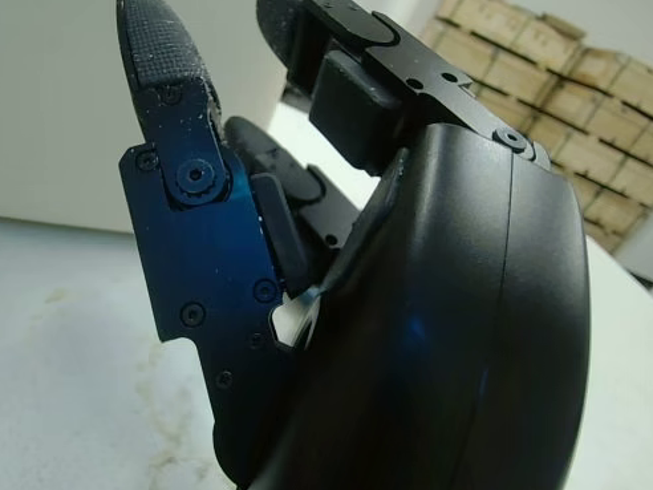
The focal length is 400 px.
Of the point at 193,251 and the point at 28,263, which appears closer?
the point at 193,251

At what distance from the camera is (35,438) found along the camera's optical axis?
0.392 ft

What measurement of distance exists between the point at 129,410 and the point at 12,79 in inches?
5.12

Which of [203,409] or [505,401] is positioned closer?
[505,401]

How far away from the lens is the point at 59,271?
169 millimetres

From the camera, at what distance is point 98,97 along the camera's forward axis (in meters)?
0.155

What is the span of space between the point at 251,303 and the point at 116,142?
0.452 feet

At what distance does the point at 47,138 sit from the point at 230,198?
0.135m

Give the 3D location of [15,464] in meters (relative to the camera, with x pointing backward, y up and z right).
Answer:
(-0.112, -0.063, -0.089)

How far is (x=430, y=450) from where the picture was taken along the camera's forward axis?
53 mm

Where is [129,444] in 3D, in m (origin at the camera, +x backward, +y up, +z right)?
(-0.131, -0.065, -0.064)

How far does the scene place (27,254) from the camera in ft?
0.552

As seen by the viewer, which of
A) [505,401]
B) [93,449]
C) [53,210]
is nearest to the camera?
[505,401]

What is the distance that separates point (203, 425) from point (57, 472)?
0.152 ft

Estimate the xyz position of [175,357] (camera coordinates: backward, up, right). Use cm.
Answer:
(-16.4, -4.6, -6.2)

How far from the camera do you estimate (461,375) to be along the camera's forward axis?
0.055 metres

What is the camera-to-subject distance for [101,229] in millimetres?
190

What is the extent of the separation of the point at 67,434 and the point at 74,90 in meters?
0.125

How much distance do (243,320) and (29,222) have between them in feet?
0.562

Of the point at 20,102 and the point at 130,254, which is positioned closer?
the point at 20,102

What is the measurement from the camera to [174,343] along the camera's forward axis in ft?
0.556

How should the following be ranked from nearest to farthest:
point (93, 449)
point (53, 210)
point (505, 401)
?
1. point (505, 401)
2. point (93, 449)
3. point (53, 210)

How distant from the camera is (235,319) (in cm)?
7.1
